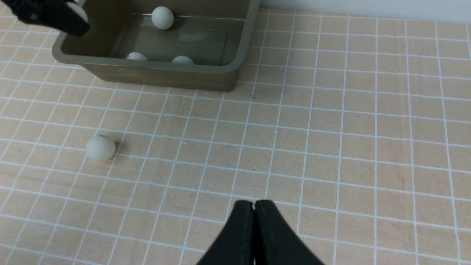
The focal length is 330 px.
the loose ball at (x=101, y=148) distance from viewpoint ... 49 cm
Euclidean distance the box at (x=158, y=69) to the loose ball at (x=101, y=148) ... 14 cm
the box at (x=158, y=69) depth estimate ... 48 cm
